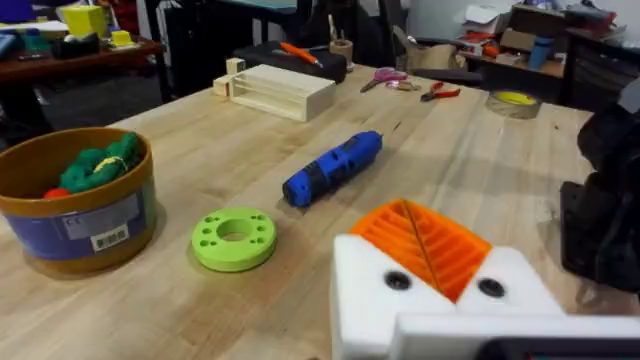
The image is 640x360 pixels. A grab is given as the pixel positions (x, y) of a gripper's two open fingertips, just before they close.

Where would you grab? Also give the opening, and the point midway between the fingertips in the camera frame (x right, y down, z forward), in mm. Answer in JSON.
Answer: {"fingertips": [[209, 283], [233, 239]], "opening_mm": 64, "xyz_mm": [-97, 78, 374]}

